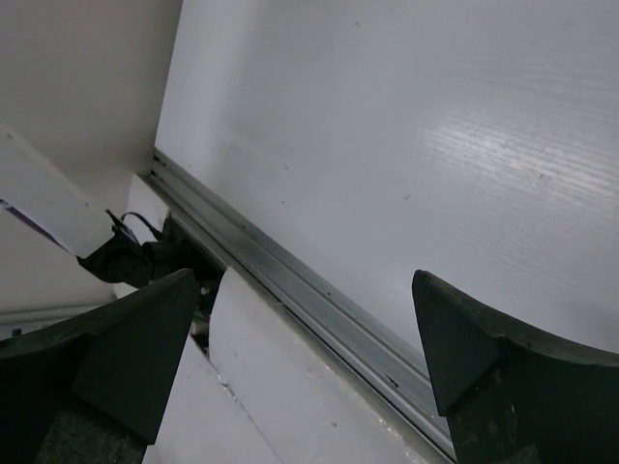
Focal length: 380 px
What's the straight distance from point column 122, row 334 over to point column 346, row 97 (cm)? 32.1 cm.
At what distance from the camera does point column 31, row 305 appear (cm)? 72.4 cm.
What's the depth of point column 122, row 334 in this frame (cm)? 9.4 cm.
Please tell me whether point column 586, row 303 or point column 255, row 327 is farther from the camera. Point column 255, row 327.
Need the closer of point column 346, row 97 and point column 140, row 333 to the camera. Point column 140, row 333.
Could you tell me how far apart point column 255, row 327 and point column 586, row 303 really are (cm)? 33.5 cm.
Could you estimate how far point column 318, row 432 is from the camera (cm)? 37.4 cm.
